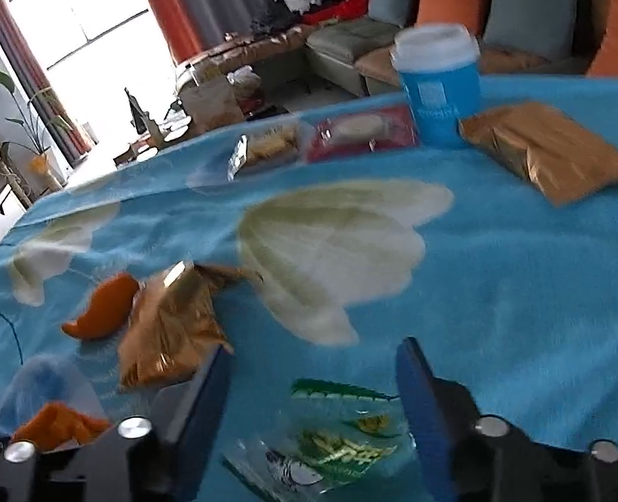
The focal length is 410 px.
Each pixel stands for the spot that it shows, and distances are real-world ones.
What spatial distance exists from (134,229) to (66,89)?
393.4 cm

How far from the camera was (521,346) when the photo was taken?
0.455ft

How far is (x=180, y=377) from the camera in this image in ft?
0.578

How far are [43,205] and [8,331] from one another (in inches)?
10.09

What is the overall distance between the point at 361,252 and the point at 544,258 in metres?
0.092

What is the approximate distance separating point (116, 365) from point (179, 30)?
363.4 cm

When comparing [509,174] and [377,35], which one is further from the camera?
[377,35]

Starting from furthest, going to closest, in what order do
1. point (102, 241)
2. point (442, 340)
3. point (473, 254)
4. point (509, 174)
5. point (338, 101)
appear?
point (338, 101), point (102, 241), point (509, 174), point (473, 254), point (442, 340)

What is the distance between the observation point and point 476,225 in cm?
19.3

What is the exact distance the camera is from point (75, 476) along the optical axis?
62 mm

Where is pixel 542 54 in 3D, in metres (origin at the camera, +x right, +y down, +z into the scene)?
(0.750, -0.631, 1.030)

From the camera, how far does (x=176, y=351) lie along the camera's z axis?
0.178 metres

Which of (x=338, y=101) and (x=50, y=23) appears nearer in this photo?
(x=338, y=101)

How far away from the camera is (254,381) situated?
169mm

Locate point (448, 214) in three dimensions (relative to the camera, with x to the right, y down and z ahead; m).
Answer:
(0.074, -0.020, 0.206)

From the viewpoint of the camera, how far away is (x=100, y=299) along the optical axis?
0.731 ft

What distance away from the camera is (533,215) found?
18.4 centimetres

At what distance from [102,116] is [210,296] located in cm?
403.9

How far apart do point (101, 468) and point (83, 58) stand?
13.538 ft

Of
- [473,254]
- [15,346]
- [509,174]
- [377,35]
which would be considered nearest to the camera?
[473,254]

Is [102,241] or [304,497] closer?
[304,497]

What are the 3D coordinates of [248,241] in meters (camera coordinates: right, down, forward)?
(-0.037, -0.006, 0.243)

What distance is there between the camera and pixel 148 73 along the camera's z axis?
11.186ft
